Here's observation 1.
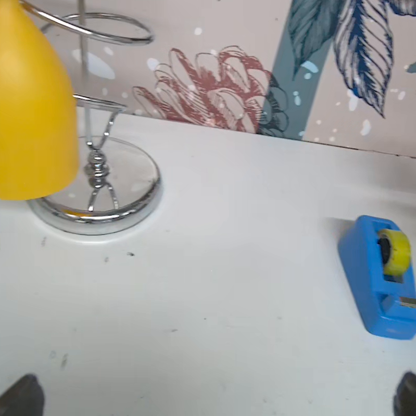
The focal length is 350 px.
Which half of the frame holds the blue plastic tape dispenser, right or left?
Right.
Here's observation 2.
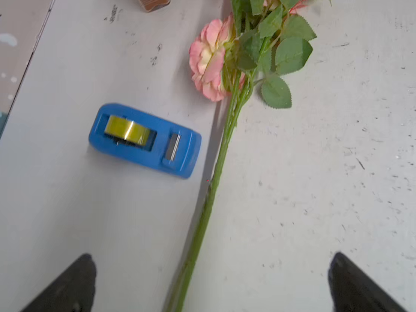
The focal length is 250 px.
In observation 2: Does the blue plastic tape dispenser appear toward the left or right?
Left.
